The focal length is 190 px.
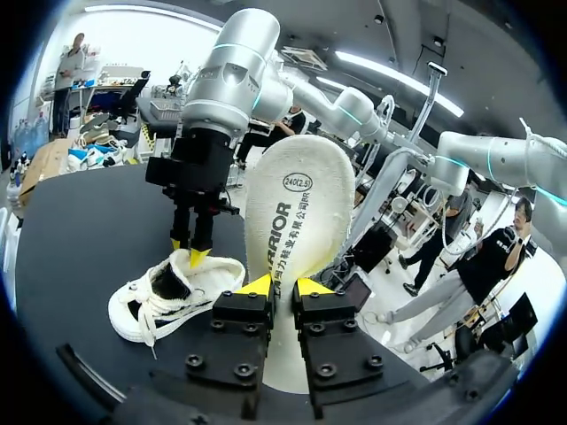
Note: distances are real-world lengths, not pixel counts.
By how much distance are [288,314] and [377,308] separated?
6.088 ft

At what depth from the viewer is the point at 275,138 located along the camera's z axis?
95.85 inches

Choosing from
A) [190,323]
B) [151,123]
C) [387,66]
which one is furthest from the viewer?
[387,66]

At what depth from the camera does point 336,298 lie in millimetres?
79

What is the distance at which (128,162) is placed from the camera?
1.488m

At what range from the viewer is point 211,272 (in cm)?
31.4

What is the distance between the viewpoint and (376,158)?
46.88 inches

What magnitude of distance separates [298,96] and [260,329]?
0.639 m

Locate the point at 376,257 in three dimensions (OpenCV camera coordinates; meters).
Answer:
(0.741, 0.401, 1.369)

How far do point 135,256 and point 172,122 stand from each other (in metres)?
1.074

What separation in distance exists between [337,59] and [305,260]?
4906 millimetres

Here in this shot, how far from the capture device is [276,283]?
0.344 feet

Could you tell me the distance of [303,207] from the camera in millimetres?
109

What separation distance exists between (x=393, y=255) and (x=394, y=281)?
62.6 centimetres

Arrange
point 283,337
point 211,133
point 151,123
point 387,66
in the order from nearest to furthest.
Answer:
1. point 283,337
2. point 211,133
3. point 151,123
4. point 387,66

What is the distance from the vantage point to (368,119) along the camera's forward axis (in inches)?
22.76

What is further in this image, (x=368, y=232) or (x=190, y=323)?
(x=368, y=232)

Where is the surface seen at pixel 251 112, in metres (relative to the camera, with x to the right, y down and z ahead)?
(-0.048, -0.136, 0.238)

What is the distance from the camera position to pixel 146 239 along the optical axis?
320mm

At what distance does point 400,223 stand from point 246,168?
3639 millimetres

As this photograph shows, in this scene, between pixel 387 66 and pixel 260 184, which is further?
pixel 387 66

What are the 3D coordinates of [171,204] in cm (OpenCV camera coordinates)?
(-30.8, -1.1, 44.1)

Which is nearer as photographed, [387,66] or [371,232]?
[371,232]
